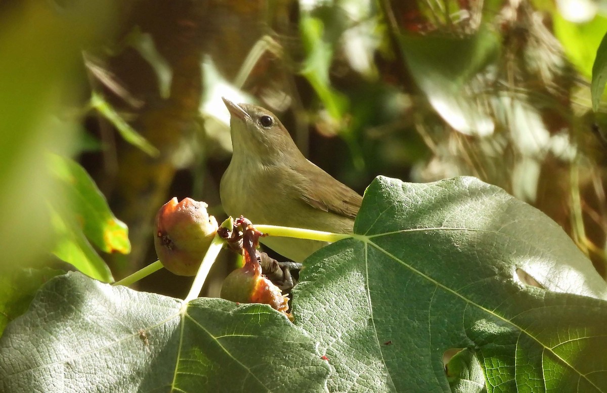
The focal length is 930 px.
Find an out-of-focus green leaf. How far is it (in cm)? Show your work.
Pixel: (319, 64)
Endpoints: (305, 15), (337, 121)
Apparent size = √((337 − 305)² + (121 − 15)²) = 111 px
True size ≈ 6.1 cm
Depth = focal length × true size ÷ apparent size = 930 × 6.1 ÷ 111 = 51.1 cm
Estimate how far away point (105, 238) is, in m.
0.41
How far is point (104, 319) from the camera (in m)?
0.26
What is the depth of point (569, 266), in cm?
28.1
